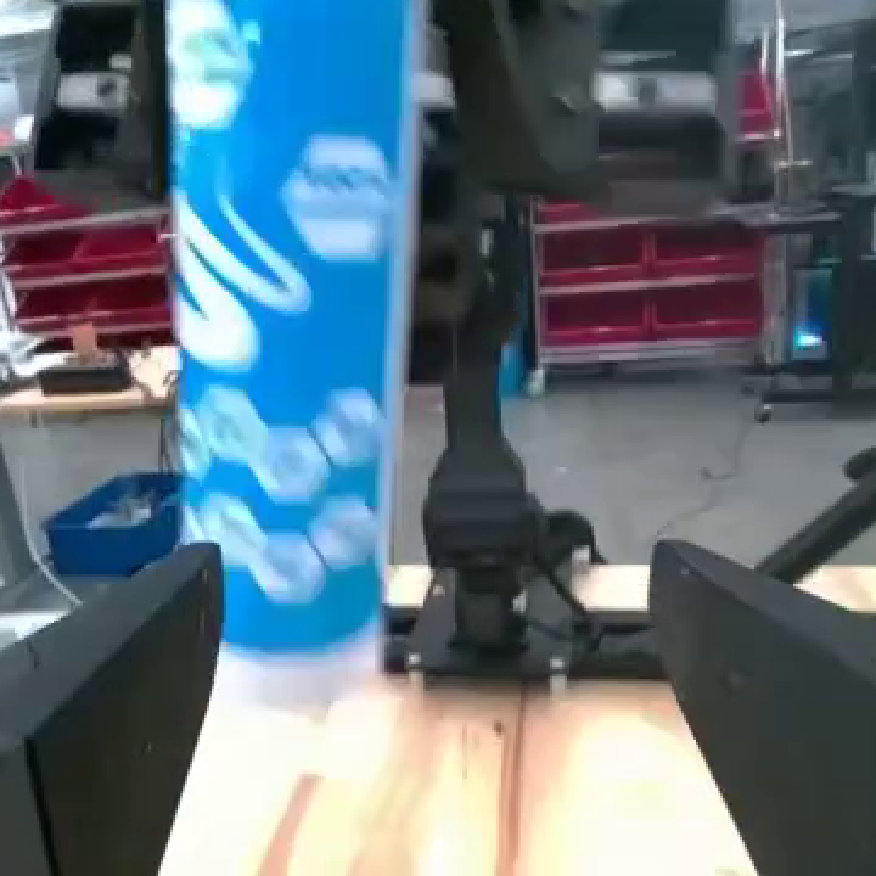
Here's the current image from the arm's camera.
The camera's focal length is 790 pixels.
In the end effector frame, the vertical misalignment between the approach axis and the label seen at (293, 71) is 2.7 inches up.
From the hand's current position, the label seen at (293, 71) is to the left.
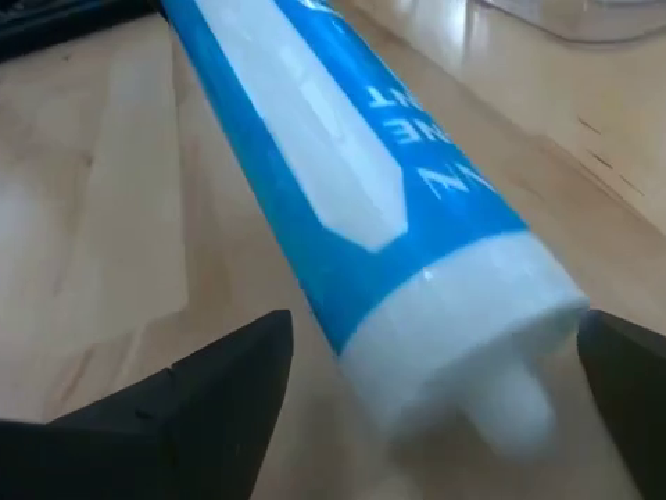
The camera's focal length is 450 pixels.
In the end effector frame, the vertical misalignment between the approach axis and the label seen at (426, 207) is 1.3 inches up.
